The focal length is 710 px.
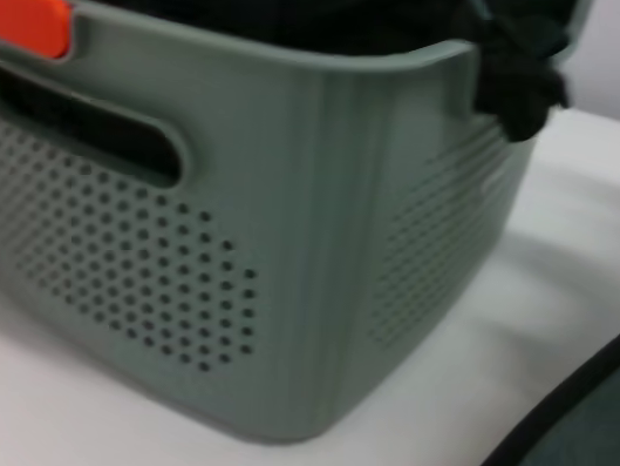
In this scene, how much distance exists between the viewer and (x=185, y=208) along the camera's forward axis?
0.964 feet

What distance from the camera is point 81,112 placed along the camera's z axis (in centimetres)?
30.6

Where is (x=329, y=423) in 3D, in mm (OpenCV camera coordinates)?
(10, 95, 357)

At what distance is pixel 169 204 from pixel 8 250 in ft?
0.470

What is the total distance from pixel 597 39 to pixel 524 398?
54.2 cm

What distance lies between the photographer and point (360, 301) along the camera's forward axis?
0.316 m

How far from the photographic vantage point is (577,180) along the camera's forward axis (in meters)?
0.653

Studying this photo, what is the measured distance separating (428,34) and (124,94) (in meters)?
0.123

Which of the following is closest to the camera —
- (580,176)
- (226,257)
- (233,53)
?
(233,53)

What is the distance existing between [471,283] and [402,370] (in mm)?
107

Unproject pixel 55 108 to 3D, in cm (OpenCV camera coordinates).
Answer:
(-11.2, -5.5, 31.3)

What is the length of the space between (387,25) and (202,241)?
4.58 inches

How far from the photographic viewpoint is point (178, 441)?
0.346 m

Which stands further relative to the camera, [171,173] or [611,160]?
[611,160]

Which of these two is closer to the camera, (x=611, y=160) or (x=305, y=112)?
(x=305, y=112)

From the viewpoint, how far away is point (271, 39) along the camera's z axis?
294 mm

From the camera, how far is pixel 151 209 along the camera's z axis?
0.297 m

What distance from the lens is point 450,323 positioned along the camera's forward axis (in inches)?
17.58

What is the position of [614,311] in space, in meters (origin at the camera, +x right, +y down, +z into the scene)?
(0.201, 0.052, 0.481)

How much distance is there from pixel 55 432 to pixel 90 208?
4.38 inches

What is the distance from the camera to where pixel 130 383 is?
1.231 feet

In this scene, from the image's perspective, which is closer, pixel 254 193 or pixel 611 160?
pixel 254 193

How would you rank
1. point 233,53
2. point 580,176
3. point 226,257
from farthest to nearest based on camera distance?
point 580,176 > point 226,257 > point 233,53
